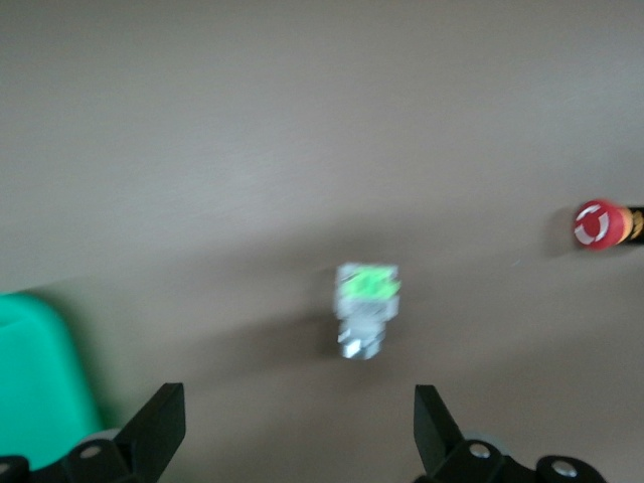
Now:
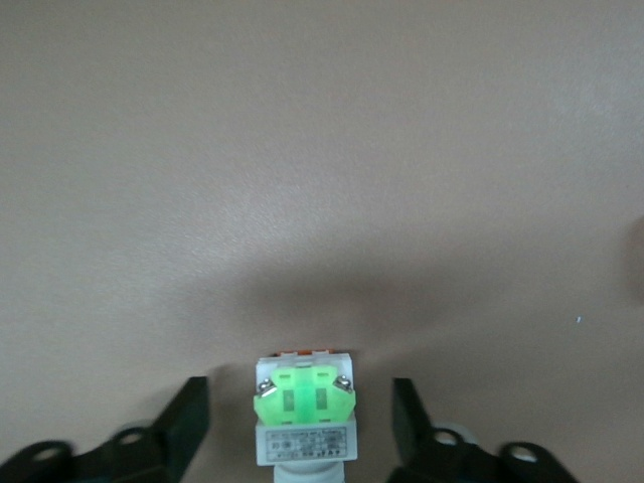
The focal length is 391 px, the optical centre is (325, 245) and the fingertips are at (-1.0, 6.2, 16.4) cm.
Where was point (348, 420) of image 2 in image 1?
[389, 299]
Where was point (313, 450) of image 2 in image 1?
[370, 312]
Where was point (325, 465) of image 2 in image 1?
[375, 321]
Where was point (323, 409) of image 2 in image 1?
[377, 292]
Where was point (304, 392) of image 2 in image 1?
[368, 282]
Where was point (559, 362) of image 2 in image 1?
[503, 283]
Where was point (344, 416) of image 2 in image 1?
[388, 296]
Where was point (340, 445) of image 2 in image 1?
[384, 311]
